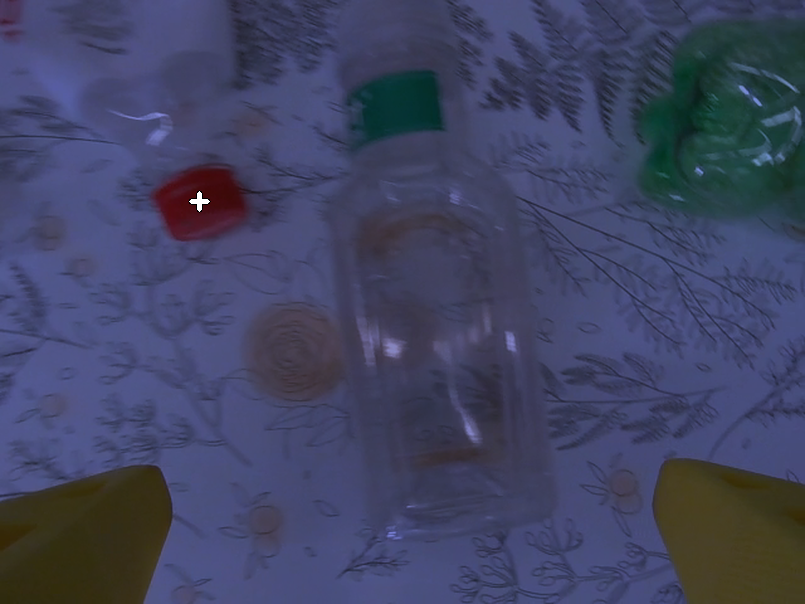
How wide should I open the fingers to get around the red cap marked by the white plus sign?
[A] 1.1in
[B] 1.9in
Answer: A
